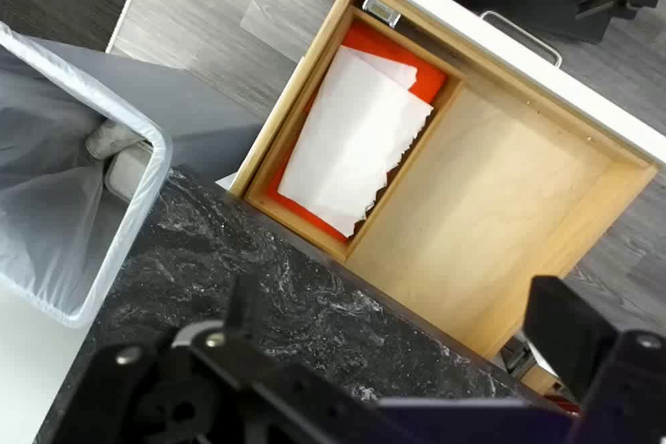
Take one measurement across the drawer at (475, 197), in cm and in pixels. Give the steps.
Actual span ≈ 38.2 cm
Opposite edges: (291, 80), (576, 262)
Span in pixels = √((576 - 291)² + (262 - 80)²) = 338 px
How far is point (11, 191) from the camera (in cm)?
92.4
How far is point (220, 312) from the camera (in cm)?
57.4
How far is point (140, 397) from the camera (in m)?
0.098
